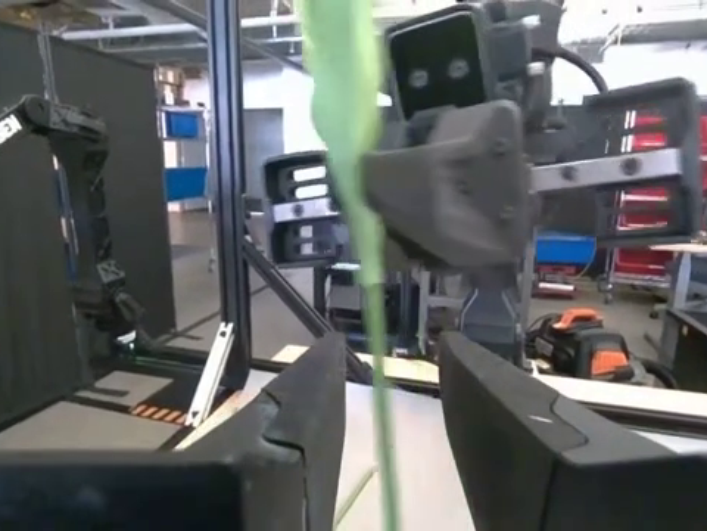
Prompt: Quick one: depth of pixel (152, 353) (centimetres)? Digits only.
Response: 81

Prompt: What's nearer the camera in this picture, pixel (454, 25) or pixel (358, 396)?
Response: pixel (454, 25)

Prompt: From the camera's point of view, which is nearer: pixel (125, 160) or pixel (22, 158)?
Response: pixel (22, 158)

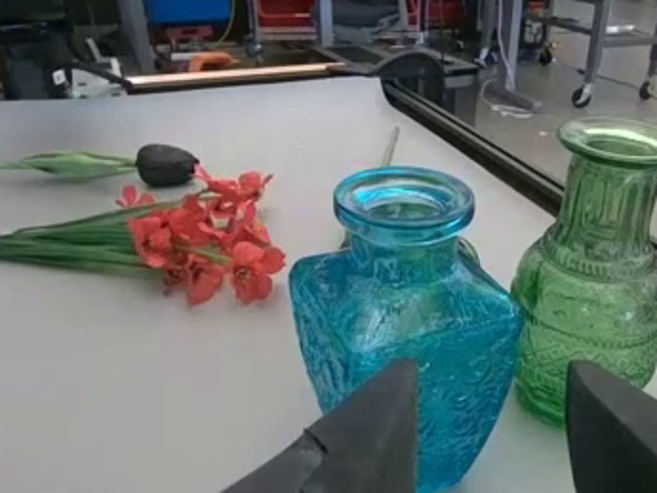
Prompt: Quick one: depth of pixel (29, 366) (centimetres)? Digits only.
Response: 34

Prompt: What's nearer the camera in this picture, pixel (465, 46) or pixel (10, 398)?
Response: pixel (10, 398)

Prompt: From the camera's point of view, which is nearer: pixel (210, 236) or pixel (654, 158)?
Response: pixel (654, 158)

